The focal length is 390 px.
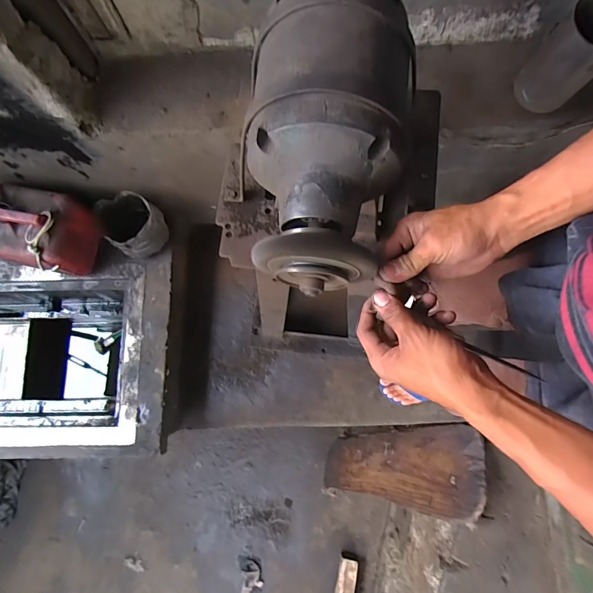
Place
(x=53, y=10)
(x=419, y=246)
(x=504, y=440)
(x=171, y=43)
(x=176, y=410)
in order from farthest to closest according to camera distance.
(x=176, y=410) → (x=171, y=43) → (x=53, y=10) → (x=419, y=246) → (x=504, y=440)

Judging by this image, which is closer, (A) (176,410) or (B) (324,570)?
(A) (176,410)

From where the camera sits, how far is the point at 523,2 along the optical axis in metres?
0.797

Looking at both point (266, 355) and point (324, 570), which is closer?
point (266, 355)

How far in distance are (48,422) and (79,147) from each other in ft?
2.644

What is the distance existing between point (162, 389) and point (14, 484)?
5.114 ft

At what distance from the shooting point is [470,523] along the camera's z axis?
1.124 metres

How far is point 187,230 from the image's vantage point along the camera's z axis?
4.399 feet

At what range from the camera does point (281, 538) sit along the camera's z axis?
76.58 inches

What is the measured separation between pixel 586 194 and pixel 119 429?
1214 millimetres

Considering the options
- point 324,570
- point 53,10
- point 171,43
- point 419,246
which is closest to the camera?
point 419,246

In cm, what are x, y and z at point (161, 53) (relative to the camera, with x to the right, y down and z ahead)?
(-30.9, -55.5, 90.1)

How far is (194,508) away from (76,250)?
59.63 inches

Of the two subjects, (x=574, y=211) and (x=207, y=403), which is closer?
(x=574, y=211)

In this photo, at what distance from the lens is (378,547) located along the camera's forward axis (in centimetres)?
190.5

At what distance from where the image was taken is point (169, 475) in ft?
6.721

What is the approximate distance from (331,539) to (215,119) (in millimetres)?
1946

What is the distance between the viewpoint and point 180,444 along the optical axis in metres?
2.020

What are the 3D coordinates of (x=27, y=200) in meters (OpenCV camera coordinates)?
(-0.749, -0.267, 1.099)

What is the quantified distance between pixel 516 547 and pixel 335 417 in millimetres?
646

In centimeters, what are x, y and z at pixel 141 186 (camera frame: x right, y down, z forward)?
(-45.9, -32.5, 116.4)

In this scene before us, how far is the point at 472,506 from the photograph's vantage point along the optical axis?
1.127 meters

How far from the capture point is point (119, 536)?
6.547ft
